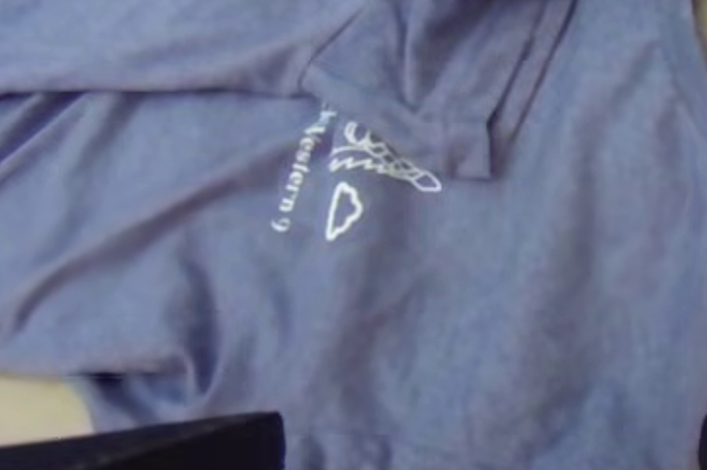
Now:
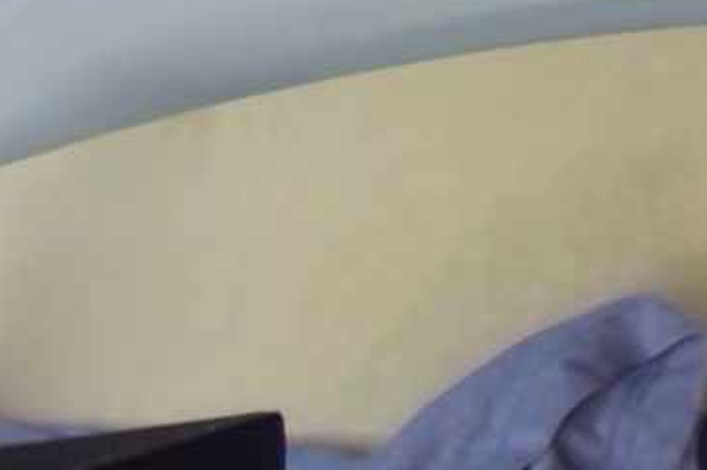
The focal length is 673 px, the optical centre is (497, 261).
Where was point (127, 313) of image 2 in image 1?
out of view
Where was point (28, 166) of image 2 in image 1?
out of view
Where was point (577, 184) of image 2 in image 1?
out of view
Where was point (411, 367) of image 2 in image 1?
out of view
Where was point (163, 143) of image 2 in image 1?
out of view
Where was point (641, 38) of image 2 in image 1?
out of view
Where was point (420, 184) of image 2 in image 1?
out of view
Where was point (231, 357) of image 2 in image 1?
out of view
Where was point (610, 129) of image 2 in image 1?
out of view
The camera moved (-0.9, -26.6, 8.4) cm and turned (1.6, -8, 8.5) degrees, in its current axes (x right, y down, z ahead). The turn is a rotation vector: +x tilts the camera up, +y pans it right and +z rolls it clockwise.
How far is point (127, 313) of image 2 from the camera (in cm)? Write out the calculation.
In image 1: out of view, so can't triangulate
Estimated depth ≈ 32.1 cm
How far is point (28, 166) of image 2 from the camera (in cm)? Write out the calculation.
In image 1: out of view, so can't triangulate
Estimated depth ≈ 39.5 cm
